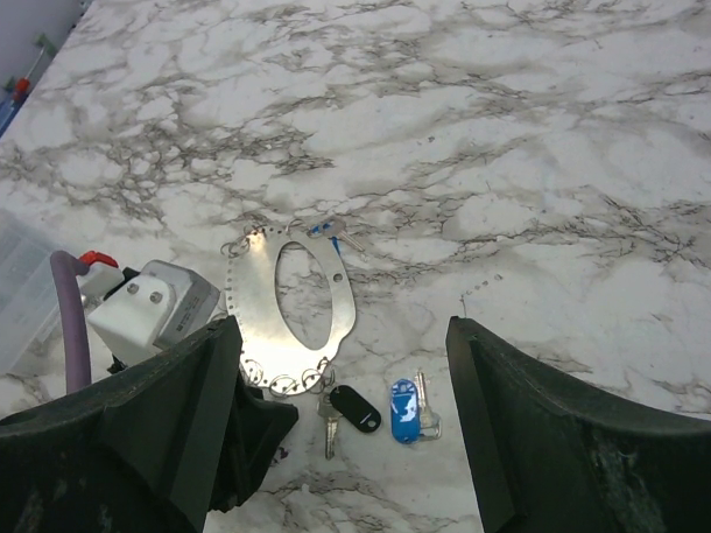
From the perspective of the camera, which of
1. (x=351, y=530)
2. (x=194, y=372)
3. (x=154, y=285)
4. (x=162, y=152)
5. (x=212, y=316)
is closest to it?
(x=194, y=372)

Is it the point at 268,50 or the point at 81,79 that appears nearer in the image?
the point at 268,50

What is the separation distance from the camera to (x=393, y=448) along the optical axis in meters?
0.35

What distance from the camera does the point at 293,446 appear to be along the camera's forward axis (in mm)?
372

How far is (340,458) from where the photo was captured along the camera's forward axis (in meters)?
0.36

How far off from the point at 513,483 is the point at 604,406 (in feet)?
0.08

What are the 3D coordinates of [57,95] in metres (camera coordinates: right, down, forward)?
(-0.452, -0.260, 0.692)

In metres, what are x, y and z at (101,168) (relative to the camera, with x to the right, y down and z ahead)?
(-0.327, -0.126, 0.588)

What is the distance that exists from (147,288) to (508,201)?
314 millimetres

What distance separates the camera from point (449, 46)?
52.0cm

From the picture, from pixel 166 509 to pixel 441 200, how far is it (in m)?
0.38

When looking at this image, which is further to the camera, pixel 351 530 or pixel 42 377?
pixel 42 377

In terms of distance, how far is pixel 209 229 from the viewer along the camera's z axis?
1.626ft

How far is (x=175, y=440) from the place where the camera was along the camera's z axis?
0.10m

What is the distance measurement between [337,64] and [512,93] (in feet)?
0.70

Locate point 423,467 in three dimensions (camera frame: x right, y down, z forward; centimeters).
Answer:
(5.1, 15.0, 33.9)

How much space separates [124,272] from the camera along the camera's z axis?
0.25 m

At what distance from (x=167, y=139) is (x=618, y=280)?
527 millimetres

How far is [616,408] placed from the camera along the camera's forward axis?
0.242 ft

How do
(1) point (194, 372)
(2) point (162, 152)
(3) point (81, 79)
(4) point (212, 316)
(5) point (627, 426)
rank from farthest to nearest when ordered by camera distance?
1. (3) point (81, 79)
2. (2) point (162, 152)
3. (4) point (212, 316)
4. (1) point (194, 372)
5. (5) point (627, 426)

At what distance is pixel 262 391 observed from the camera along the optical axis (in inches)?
15.74

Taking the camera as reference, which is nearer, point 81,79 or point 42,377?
point 42,377

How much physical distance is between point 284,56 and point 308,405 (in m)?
0.44
